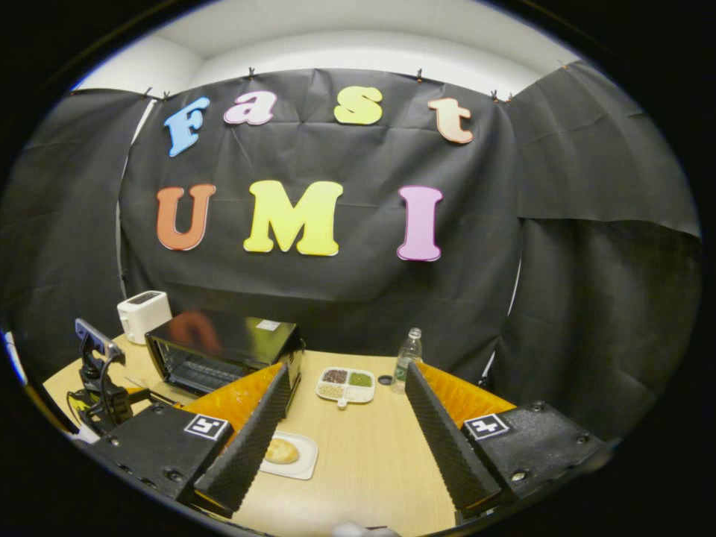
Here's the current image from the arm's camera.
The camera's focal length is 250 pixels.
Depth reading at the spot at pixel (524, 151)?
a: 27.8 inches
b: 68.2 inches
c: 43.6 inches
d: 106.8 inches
a
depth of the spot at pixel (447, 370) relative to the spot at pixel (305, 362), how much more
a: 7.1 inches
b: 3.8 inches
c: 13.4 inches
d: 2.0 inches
a
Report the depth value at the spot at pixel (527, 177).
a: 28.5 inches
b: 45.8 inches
a
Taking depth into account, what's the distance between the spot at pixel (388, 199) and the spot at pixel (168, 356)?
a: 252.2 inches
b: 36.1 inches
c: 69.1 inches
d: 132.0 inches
b
